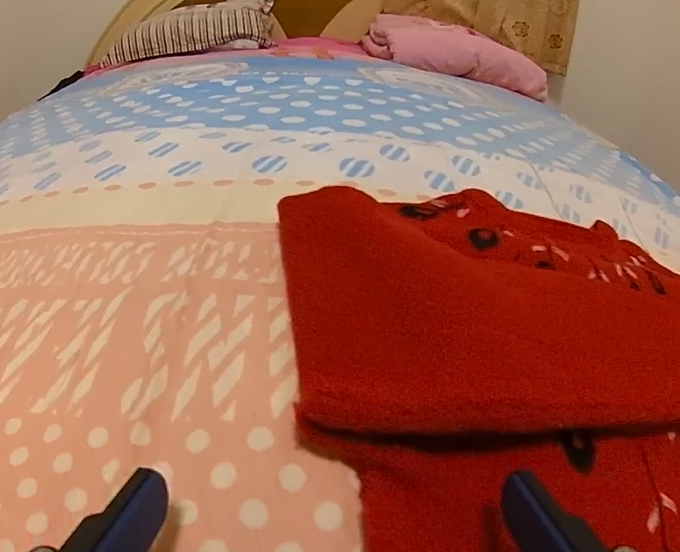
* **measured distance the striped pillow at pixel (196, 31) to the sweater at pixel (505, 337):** 1443 millimetres
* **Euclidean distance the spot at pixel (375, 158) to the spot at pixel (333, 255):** 193 millimetres
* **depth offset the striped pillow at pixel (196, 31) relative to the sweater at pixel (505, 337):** 988 millimetres
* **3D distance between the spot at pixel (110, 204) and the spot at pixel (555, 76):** 1936 millimetres
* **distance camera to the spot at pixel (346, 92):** 620 millimetres
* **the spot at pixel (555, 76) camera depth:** 1515 millimetres
